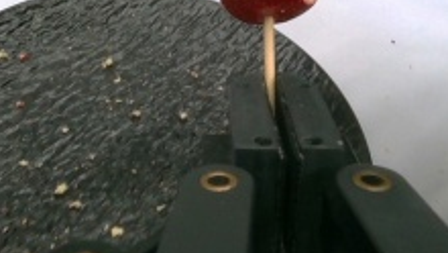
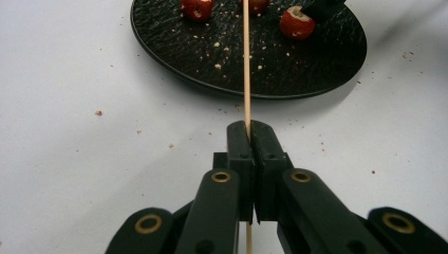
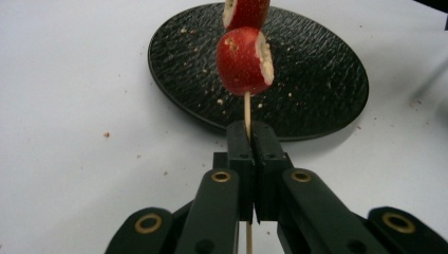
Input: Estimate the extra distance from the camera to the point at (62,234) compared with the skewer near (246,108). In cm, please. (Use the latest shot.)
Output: 3.0
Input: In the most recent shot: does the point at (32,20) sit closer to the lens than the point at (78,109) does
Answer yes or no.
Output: no
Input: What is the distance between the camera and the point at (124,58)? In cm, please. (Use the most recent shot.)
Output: 23.1
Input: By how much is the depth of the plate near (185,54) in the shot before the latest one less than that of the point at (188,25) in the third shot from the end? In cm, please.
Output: 8.2
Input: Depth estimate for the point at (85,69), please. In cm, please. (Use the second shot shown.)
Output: 17.8
